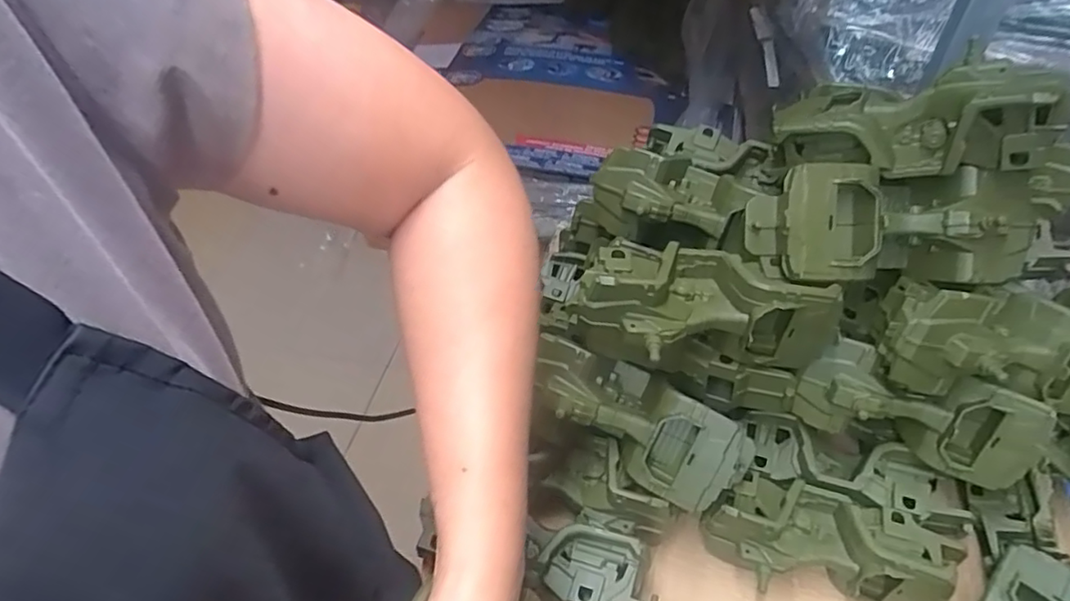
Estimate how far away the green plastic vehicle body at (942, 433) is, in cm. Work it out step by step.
Opposite edges: (800, 371), (1042, 456)
True span ≈ 19.0 cm
Apparent span = √((1042 − 800)² + (456 − 371)²) = 256 px
Focal length ≈ 600 px
Depth = focal length × true span ÷ apparent span = 600 × 19.0 ÷ 256 = 44.5 cm
